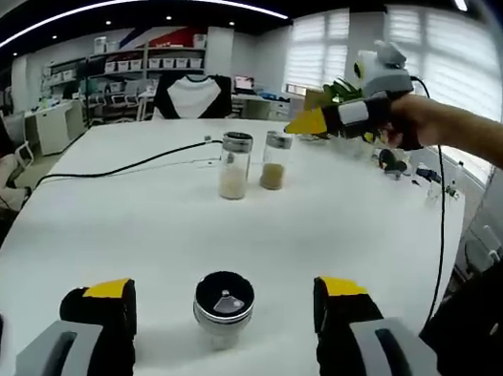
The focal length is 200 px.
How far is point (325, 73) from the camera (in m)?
2.57
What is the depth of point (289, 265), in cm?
26.2
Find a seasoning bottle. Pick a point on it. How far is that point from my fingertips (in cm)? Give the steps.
Where the fingertips would meet: pixel (222, 270), depth ≈ 12.4 cm
Seasoning bottle: pixel (235, 142), depth ≈ 33.6 cm
Ahead = object depth − fingertip depth = 33.6 − 12.4 = 21.2 cm
Right of the fingertips ≈ 1.8 cm
Down from the fingertips ≈ -13.7 cm
Straight-line distance = √(ahead² + right² + down²) = √(21.2² + 1.8² + (-13.7)²) = 25.3 cm
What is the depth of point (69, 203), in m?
0.32
